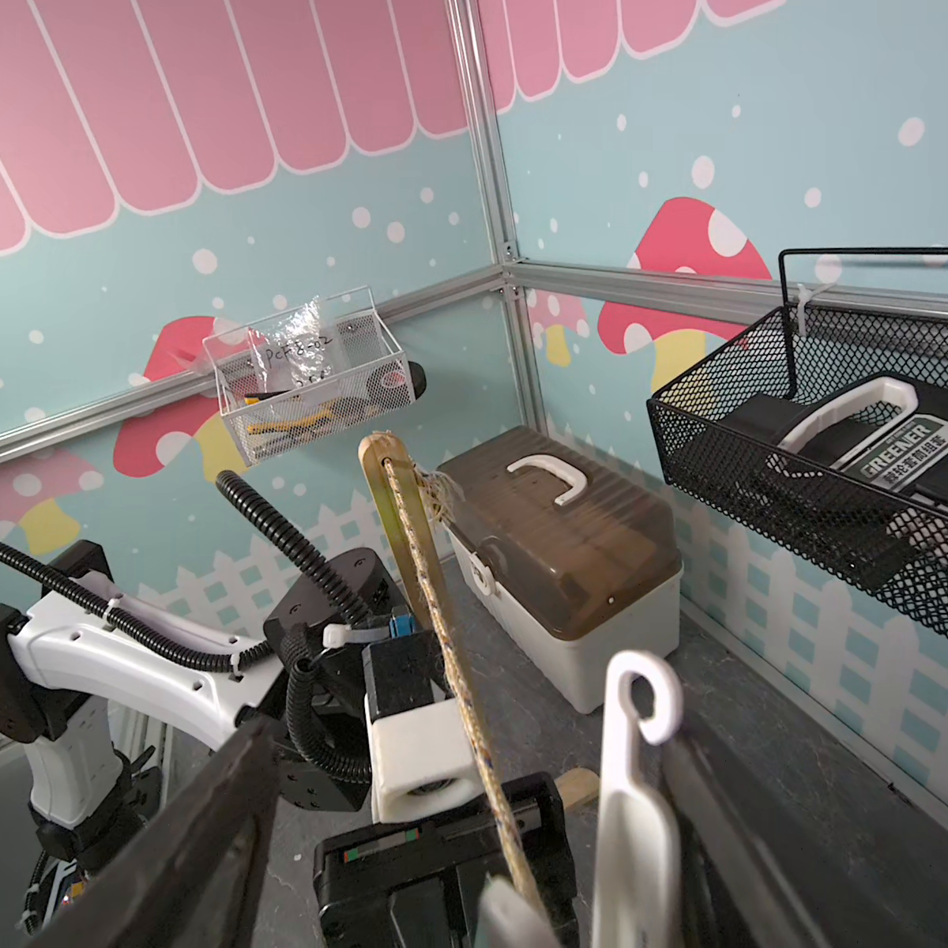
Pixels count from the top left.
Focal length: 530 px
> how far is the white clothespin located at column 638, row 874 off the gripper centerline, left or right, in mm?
24 mm right
